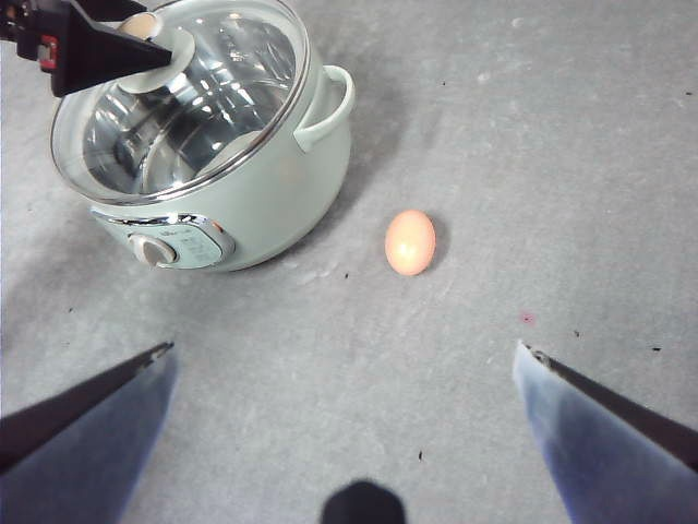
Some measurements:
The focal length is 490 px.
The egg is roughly 4 cm across.
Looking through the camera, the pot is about 38 cm away.
